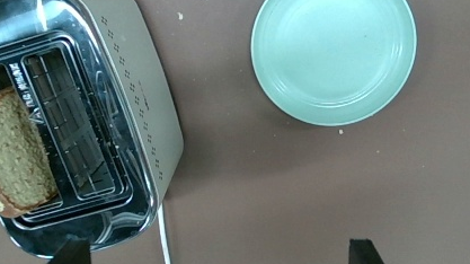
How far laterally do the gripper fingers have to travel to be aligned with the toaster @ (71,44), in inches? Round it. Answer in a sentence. Seen from the wrist camera, the toaster @ (71,44) is offset from the fingertips by 5 inches to the left.
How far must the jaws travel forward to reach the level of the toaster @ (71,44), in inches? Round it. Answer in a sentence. Looking down the gripper's axis, the fingertips are behind the toaster @ (71,44) by 8 inches.
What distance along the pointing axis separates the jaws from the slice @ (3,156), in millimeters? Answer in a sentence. Looking down the gripper's axis, the fingertips are behind the slice @ (3,156) by 199 millimeters.
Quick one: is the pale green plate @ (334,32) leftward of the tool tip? No
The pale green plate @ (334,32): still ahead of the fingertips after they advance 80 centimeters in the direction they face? No
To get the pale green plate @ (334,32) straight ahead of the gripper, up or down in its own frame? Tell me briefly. You'd move up.
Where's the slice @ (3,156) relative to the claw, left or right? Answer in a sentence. The lateral correction needed for the slice @ (3,156) is to the left.
